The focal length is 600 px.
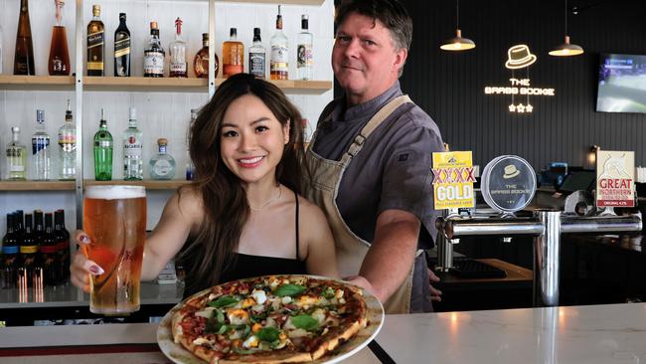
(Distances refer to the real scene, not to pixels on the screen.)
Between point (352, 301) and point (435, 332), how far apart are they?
0.17 m

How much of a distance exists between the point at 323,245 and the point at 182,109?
1627mm

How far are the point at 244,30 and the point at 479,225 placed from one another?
7.08ft

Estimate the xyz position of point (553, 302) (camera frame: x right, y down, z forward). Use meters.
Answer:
(0.49, 0.25, 1.26)

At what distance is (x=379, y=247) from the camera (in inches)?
55.0

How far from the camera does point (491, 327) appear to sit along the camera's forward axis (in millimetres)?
1087

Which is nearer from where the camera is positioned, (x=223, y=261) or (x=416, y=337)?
(x=416, y=337)

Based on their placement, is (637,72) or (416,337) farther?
(637,72)

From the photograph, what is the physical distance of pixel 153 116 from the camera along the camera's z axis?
2957mm

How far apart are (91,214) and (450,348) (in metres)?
0.65

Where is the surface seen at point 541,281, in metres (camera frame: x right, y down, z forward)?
(0.46, 0.21, 1.25)

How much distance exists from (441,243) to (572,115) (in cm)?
775

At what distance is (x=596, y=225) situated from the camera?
1.21m

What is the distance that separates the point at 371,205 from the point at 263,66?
1.35 metres

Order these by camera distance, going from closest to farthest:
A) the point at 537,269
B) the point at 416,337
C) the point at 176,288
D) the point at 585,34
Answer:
the point at 416,337, the point at 537,269, the point at 176,288, the point at 585,34

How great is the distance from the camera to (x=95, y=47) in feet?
9.14

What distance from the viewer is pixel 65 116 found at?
9.39 ft

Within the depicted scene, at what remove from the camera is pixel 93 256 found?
1.05 metres

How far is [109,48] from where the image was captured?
9.56 feet

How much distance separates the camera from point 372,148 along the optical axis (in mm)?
1677

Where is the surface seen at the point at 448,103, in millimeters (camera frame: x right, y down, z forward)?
(1866, -1158, 8859)

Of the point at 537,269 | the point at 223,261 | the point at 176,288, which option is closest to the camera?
the point at 537,269

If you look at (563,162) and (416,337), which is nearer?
(416,337)
